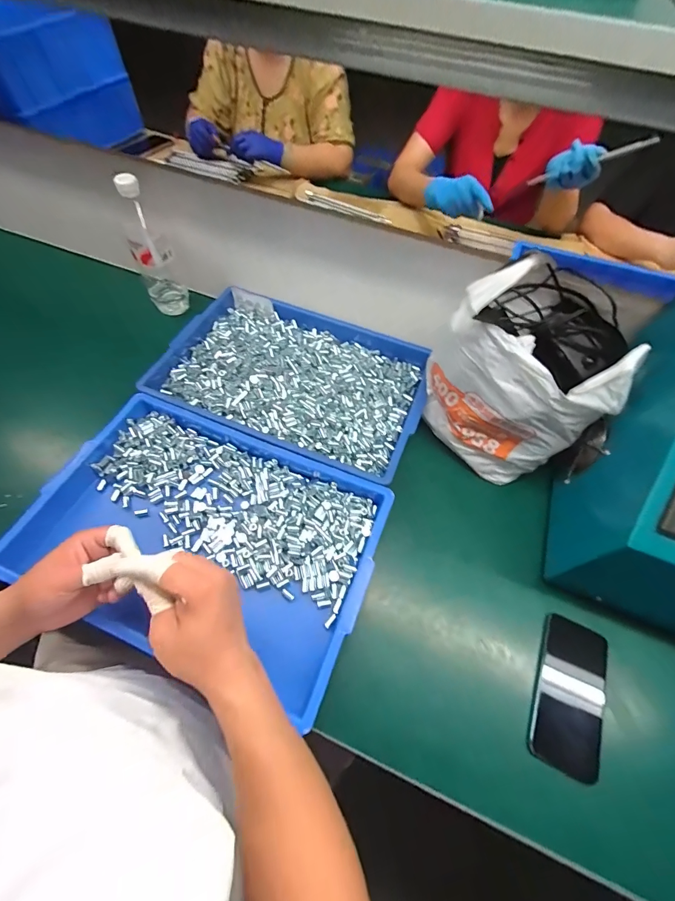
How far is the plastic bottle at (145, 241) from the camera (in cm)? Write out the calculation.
Opposite edges: (116, 174), (178, 316)
Actual size ≈ 27.4 cm
Apparent size = √((178 − 116)² + (316 − 174)²) = 155 px
Focal length ≈ 360 px
Depth = focal length × actual size ÷ apparent size = 360 × 27.4 ÷ 155 = 63.6 cm
